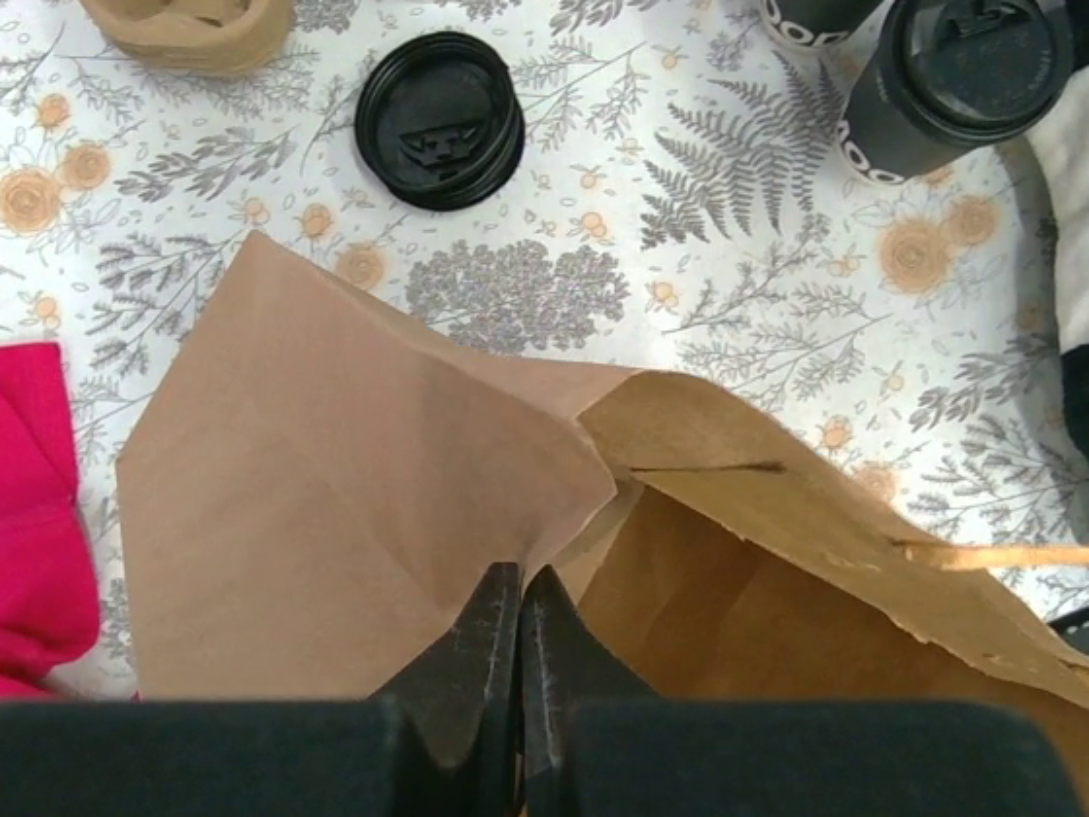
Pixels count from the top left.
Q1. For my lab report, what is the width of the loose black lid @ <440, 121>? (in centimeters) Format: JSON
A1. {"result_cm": 9.4}

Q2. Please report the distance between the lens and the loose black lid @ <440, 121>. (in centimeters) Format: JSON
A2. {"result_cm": 47.2}

